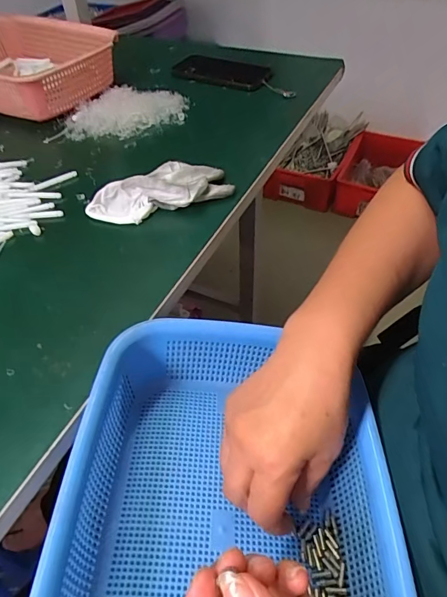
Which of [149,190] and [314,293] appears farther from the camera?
[149,190]

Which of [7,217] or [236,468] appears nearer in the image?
[236,468]

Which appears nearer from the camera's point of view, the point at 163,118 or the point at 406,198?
the point at 406,198

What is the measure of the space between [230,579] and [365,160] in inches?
66.33

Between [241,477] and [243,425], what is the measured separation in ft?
0.120

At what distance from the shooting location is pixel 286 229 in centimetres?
150.8

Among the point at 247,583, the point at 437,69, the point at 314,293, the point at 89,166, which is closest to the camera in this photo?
the point at 247,583

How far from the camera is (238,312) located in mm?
1165

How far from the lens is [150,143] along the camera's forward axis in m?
0.569

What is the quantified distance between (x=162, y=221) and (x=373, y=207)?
217mm

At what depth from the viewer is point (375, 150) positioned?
64.37 inches

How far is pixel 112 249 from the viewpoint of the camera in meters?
0.429

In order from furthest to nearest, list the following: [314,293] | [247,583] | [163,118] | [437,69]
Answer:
[437,69] → [163,118] → [314,293] → [247,583]

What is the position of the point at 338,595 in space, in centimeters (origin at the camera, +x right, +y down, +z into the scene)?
(7.9, 20.3, 28.8)

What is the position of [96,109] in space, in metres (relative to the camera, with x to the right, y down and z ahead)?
(-0.177, -0.262, 0.586)

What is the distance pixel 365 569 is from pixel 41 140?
0.605 meters

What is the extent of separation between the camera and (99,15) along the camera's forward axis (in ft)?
5.165

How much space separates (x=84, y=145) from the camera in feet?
1.836

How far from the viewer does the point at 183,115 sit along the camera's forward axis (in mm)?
596

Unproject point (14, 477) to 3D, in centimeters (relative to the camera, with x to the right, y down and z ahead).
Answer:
(-13.7, 11.7, 27.7)

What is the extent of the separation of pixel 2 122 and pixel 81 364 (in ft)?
1.514

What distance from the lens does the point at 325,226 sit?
5.016 ft

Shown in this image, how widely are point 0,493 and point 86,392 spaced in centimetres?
8.1
